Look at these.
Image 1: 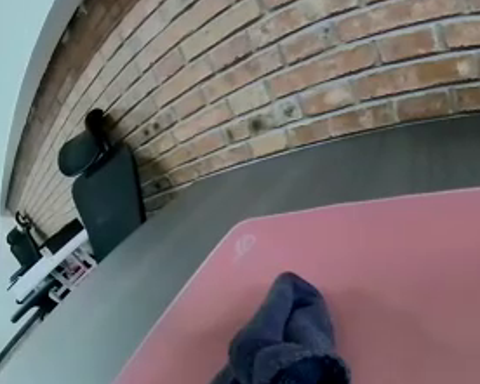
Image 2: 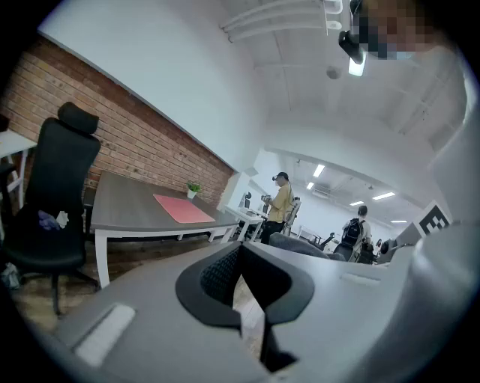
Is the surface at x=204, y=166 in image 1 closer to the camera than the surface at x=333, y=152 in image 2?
Yes.

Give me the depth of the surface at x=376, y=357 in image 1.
114 mm.

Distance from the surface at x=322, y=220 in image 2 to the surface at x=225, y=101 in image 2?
6202 mm.

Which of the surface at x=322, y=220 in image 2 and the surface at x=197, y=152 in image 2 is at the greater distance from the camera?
The surface at x=322, y=220 in image 2.

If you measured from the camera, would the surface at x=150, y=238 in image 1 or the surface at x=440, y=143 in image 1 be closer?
The surface at x=440, y=143 in image 1.

